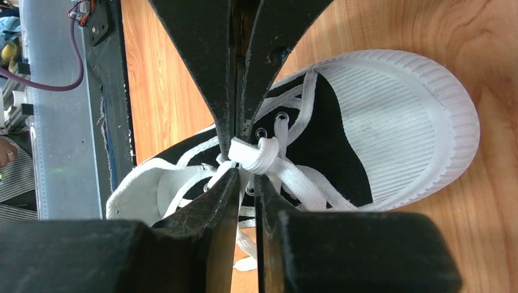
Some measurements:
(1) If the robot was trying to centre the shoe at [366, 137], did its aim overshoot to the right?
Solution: no
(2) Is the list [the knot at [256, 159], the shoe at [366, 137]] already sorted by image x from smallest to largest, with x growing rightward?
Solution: yes
